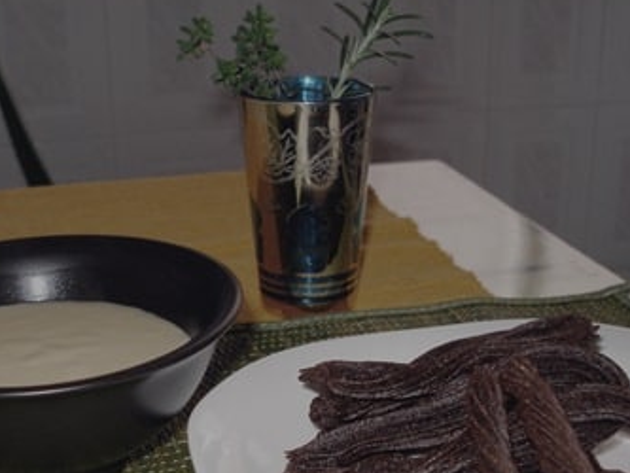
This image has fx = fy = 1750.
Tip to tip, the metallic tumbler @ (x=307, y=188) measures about 12 cm.
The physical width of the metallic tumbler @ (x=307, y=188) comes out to 6 cm.
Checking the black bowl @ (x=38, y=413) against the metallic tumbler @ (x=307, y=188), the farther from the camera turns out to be the metallic tumbler.
